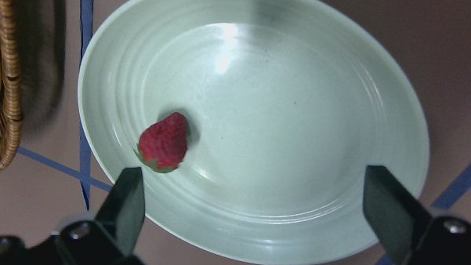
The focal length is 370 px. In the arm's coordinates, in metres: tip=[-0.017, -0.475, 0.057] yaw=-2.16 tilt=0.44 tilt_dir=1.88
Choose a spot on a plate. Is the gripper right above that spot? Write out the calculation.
Plate: pixel (294, 101)
Where the gripper would land: (276, 102)
Error right in the picture ~ 0.010 m
Error up in the picture ~ 0.003 m
Picture right, in the arm's axes = (cos(yaw), sin(yaw)) = (cos(-2.16), sin(-2.16)) = (-0.556, -0.831)
Picture up, in the arm's axes = (-sin(yaw), cos(yaw)) = (0.831, -0.556)
Move = error right * picture right + error up * picture up = 0.010 * (-0.556, -0.831) + 0.003 * (0.831, -0.556) = (-0.003, -0.010) m
Goal = tip + move = (-0.017, -0.475) + (-0.003, -0.010) = (-0.020, -0.485) m
Length of the move = sqrt((-0.003)**2 + (-0.010)**2) = 0.010 m
Lined up (within 0.02 m)? 0.010 < 0.02, so yes
